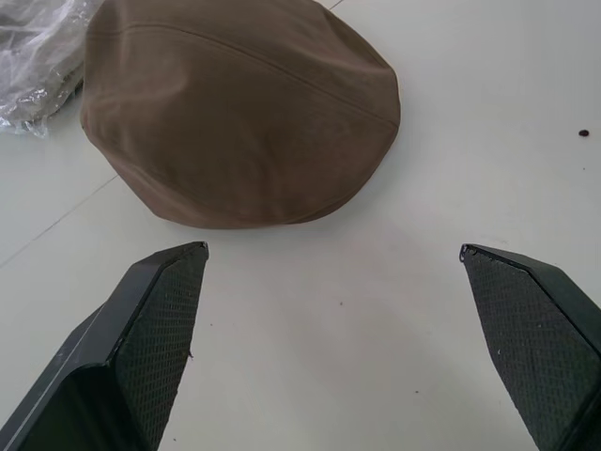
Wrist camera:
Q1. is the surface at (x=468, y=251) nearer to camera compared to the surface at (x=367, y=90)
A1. yes

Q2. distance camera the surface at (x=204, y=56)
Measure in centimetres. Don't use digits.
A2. twenty-two centimetres

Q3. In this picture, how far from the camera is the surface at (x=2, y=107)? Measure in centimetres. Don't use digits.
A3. forty centimetres

